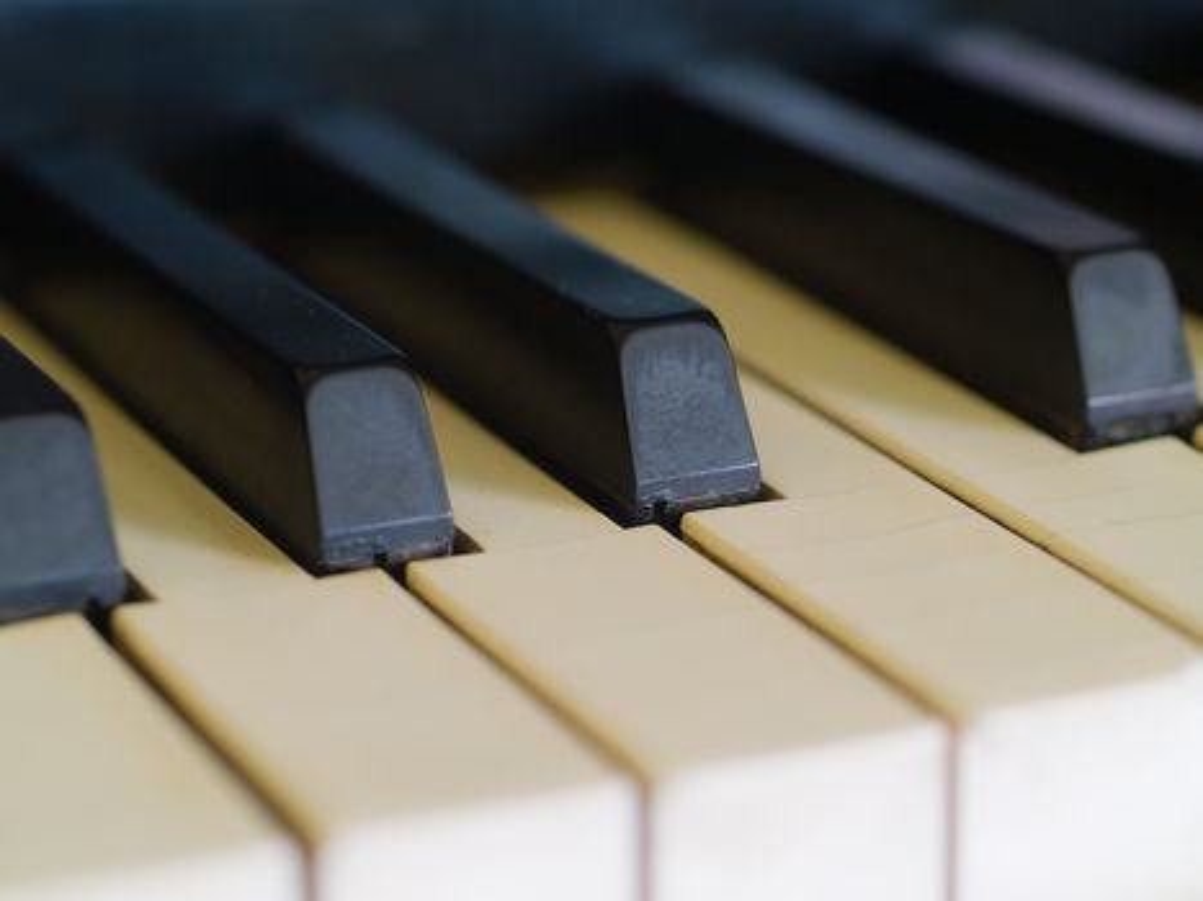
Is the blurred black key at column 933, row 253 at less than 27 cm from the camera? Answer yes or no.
No.
